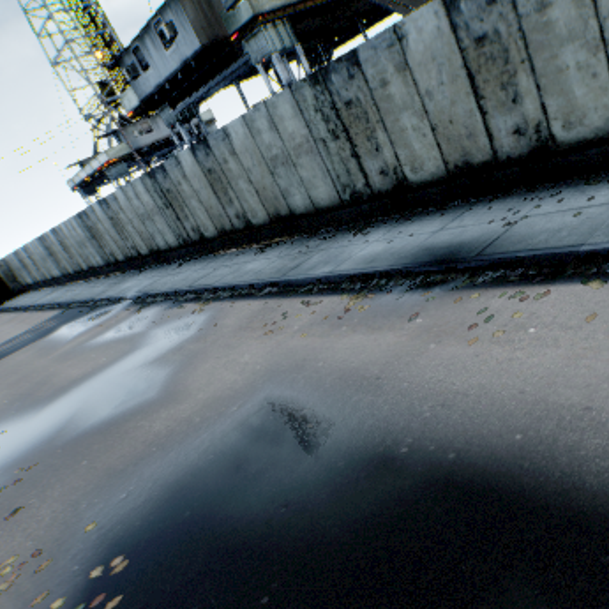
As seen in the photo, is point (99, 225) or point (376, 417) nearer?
point (376, 417)

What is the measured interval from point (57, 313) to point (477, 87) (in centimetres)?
2496

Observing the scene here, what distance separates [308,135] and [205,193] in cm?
655

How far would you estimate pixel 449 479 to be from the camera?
4230 mm

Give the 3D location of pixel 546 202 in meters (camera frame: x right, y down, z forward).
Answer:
(3.93, -1.65, 8.87)

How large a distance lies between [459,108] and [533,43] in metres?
1.87

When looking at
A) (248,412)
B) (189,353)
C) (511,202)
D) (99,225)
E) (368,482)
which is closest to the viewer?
(368,482)

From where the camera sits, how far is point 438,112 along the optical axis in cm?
1092

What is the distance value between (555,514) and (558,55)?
773 centimetres

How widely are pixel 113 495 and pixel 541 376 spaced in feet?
17.1

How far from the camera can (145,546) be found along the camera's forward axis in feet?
18.3

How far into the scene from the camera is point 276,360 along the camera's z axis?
28.5ft

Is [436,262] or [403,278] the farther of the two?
[403,278]

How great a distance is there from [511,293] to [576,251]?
0.93m

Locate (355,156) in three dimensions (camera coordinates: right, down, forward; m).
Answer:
(1.26, -3.34, 13.35)

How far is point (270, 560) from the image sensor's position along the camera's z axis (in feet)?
14.5

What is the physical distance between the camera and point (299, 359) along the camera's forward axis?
27.2 ft

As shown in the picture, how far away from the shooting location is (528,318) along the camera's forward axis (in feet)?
19.7

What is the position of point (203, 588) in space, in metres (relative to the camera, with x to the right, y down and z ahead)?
(-0.80, 2.31, 4.53)

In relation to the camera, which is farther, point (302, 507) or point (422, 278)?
point (422, 278)

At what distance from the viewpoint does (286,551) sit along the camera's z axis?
4.43 meters

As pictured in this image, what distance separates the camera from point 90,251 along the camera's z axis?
34010 millimetres

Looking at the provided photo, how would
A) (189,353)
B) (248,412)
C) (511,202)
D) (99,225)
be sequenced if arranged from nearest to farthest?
1. (248,412)
2. (511,202)
3. (189,353)
4. (99,225)
